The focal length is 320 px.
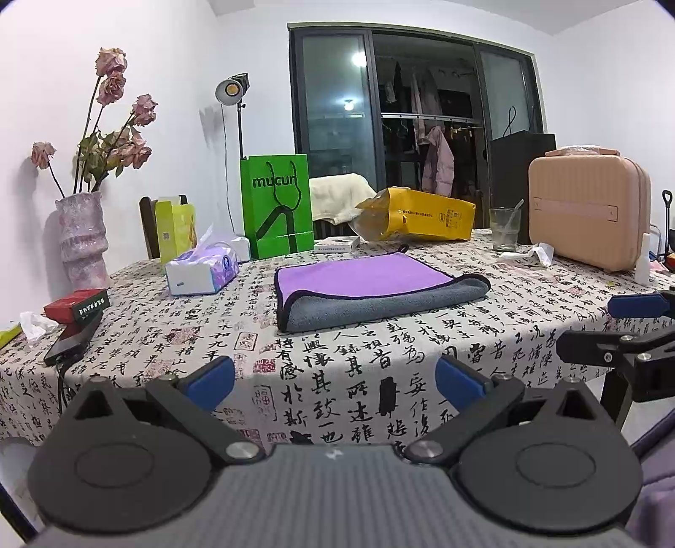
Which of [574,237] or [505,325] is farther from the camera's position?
[574,237]

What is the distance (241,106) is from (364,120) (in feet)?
3.182

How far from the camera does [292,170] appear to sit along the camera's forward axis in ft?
2.638

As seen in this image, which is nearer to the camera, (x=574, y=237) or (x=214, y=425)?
(x=214, y=425)

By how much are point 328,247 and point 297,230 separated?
0.105 metres

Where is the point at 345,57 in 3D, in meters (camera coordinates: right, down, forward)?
(0.082, -1.815, 2.085)

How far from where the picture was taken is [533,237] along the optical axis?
67.0 centimetres

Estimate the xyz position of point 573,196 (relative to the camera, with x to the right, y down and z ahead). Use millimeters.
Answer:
(506, -179, 511)

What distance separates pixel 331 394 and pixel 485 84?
3040mm

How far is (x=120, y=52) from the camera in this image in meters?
0.414

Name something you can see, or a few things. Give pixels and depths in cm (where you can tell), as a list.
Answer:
- towel [371,295]
- worktop [422,337]: 32.3 cm

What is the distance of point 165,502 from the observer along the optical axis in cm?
3.8

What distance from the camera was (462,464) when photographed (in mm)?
51

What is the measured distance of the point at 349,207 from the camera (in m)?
1.732

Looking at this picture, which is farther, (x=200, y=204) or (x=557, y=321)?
(x=200, y=204)

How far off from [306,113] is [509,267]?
7.037 ft

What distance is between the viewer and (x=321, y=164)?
234.5cm

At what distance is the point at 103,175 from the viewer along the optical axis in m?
0.561
